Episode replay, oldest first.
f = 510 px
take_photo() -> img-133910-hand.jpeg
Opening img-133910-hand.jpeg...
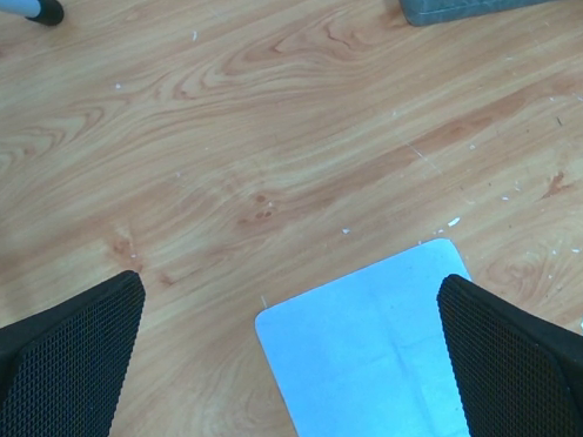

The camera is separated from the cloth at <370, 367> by 30.4 centimeters.
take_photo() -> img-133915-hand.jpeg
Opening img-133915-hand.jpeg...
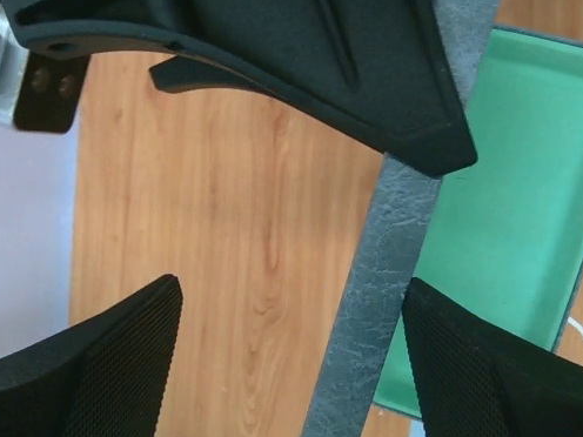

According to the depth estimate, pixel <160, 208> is 57.1 centimeters from the camera.
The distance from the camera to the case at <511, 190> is 21.1 centimeters.
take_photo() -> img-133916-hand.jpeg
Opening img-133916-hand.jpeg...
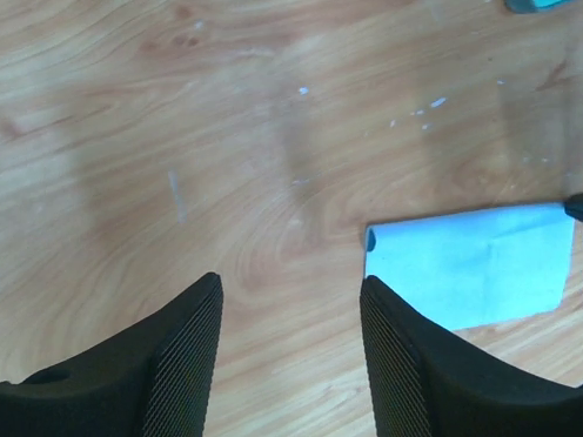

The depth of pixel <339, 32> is 22.0 centimeters.
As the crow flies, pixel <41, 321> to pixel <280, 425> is 12.6 centimeters.
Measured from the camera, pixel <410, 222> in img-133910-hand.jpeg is 32.6 centimeters away.
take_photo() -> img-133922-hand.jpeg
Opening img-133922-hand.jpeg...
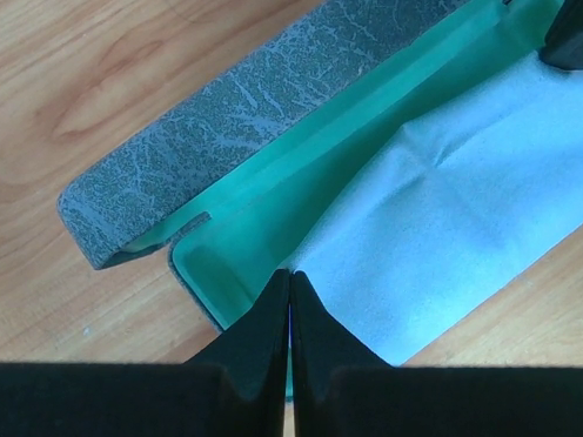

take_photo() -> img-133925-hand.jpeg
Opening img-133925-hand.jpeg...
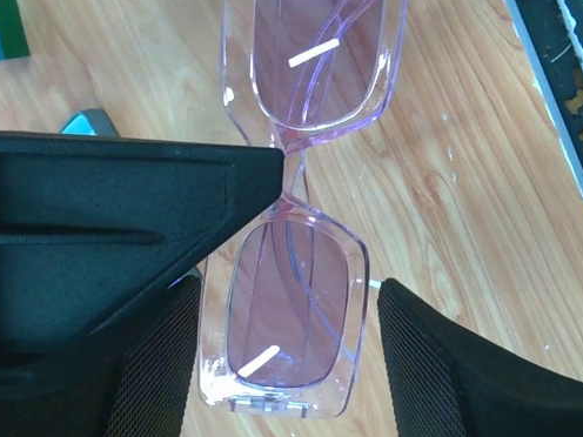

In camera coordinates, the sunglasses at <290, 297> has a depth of 13.8 centimeters.
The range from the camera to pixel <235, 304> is 14.1 centimeters.
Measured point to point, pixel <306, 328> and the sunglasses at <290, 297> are 1.0 centimeters apart.
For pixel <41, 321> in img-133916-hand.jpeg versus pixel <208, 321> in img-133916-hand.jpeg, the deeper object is pixel <41, 321> in img-133916-hand.jpeg.
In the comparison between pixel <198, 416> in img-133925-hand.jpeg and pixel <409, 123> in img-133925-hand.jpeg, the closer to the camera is pixel <409, 123> in img-133925-hand.jpeg.
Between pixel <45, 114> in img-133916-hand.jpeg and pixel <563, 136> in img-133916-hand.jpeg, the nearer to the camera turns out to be pixel <45, 114> in img-133916-hand.jpeg.
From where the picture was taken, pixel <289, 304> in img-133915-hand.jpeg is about 46.2 centimeters away.
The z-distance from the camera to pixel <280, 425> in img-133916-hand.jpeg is 25.6 centimeters.
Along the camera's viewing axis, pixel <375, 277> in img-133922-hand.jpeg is 16.7 centimeters out.
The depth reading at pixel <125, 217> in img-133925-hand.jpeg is 12.4 centimeters.
